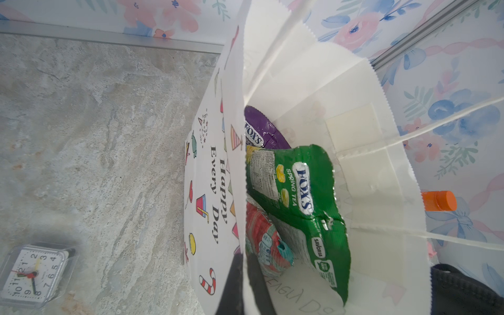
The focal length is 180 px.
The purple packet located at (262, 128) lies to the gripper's right.
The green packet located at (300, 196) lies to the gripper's right.
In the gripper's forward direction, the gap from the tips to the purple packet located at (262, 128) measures 7.1 in.
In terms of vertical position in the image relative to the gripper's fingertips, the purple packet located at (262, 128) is further up.
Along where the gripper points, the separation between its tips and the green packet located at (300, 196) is 2.2 in.
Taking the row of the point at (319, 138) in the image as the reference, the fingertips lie below it.
